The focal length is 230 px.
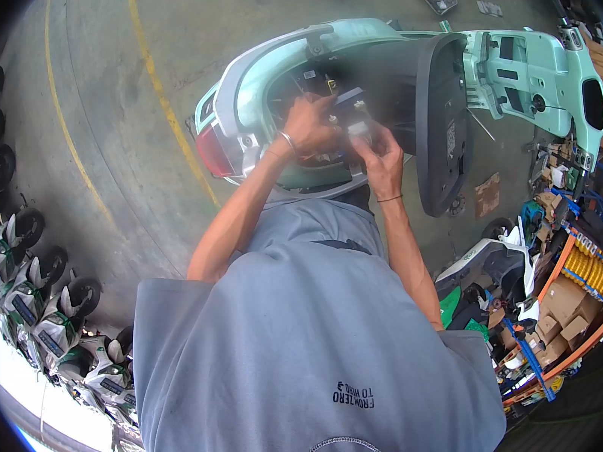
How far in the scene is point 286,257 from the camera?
26.4cm

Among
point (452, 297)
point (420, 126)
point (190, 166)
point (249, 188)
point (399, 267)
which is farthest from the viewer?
point (452, 297)

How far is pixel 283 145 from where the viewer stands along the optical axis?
0.351 meters

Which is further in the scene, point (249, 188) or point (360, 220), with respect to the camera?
point (360, 220)

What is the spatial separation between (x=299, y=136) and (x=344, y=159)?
20.7 centimetres

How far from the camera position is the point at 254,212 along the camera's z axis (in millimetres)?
359

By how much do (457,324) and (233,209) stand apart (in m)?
1.529

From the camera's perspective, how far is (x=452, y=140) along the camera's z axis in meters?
0.243

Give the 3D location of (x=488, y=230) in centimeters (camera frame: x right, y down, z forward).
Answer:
(183.9, 4.9, 174.2)

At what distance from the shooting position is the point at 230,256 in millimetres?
331

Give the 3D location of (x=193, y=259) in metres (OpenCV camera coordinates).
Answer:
(-0.161, 0.051, 0.319)

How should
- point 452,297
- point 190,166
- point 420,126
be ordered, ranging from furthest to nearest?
point 452,297 > point 190,166 > point 420,126

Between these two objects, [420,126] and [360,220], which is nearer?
[420,126]

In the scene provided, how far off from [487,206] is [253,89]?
7.502 ft

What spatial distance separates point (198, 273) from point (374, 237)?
33.4 centimetres

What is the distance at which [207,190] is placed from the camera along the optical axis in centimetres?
127.6

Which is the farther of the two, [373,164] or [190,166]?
[190,166]

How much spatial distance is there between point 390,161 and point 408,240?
0.455ft

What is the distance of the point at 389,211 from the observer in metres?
0.379

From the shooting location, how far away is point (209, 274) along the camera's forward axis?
1.037 ft

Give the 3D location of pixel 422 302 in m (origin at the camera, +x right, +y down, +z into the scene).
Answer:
(0.212, 0.137, 0.355)

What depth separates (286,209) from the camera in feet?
1.304

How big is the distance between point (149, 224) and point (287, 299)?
147.4 cm
